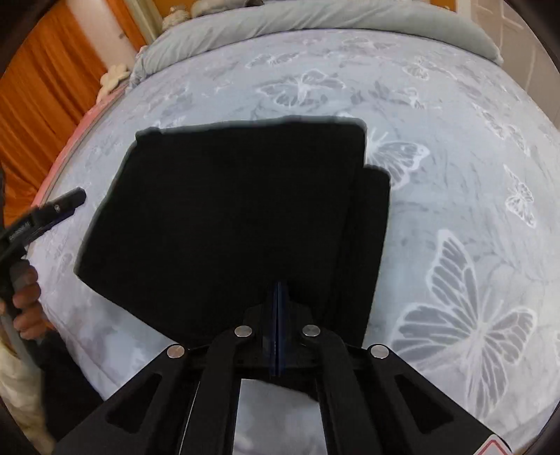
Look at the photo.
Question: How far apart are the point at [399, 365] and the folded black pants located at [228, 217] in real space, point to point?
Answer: approximately 15.1 cm

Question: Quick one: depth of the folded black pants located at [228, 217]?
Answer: approximately 16.9 cm

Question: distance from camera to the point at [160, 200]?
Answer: approximately 19.3 cm

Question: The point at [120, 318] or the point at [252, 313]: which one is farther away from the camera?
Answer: the point at [120, 318]

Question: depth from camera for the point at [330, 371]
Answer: approximately 5.7 cm

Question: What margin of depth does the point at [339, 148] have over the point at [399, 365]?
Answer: approximately 12.0 cm

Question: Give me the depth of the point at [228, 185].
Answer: approximately 18.1 cm

